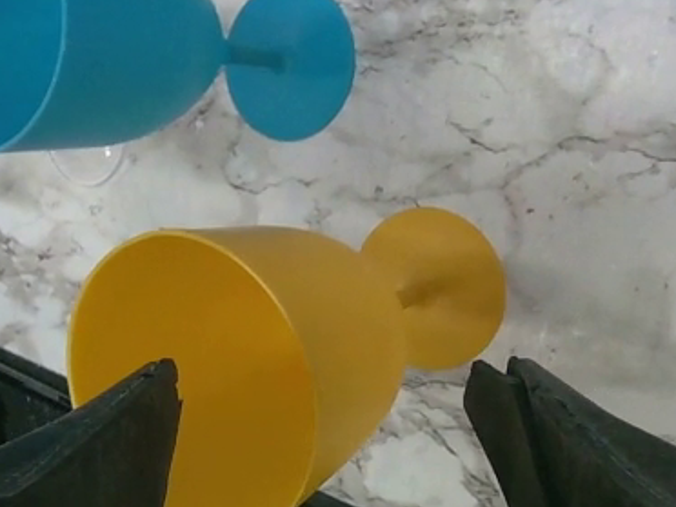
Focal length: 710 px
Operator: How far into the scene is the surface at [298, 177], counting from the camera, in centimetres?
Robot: 35.6 cm
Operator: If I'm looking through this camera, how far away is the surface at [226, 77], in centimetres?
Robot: 36.9 cm
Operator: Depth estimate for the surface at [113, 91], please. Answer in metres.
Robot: 0.215 m
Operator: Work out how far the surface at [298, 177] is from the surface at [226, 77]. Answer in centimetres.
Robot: 6.6 cm
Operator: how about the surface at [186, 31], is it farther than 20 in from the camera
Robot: no
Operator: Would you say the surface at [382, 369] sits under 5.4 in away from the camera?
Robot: no
